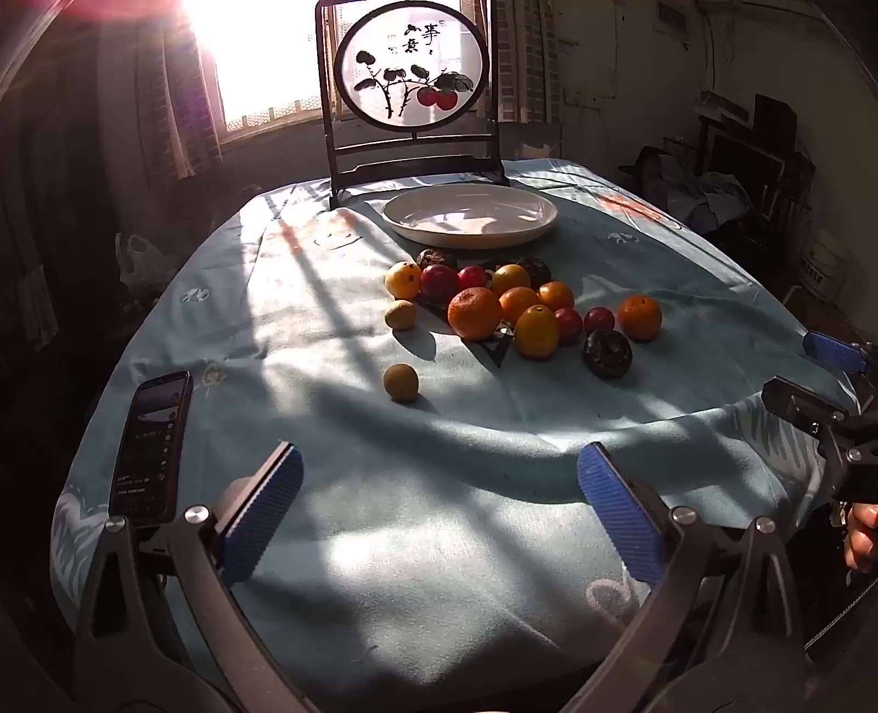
In a re-render with exponential distance fog, which would show stronger contrast, the phone or the yellow fruit at pixel (404, 278)?
=> The phone
Which side of the yellow fruit at pixel (404, 278), left or right in the camera view, faces away from the phone?
=> Right
When painting this scene from back to front, would the yellow fruit at pixel (404, 278) be painted after the phone?
=> No
Asked to hand over the right-hand one of the two as seen in the picture, which would you give, the yellow fruit at pixel (404, 278) or the phone?
=> The yellow fruit
If y grows downward from the top of the photo, does the phone have a smaller y than the yellow fruit at pixel (404, 278)?
=> No
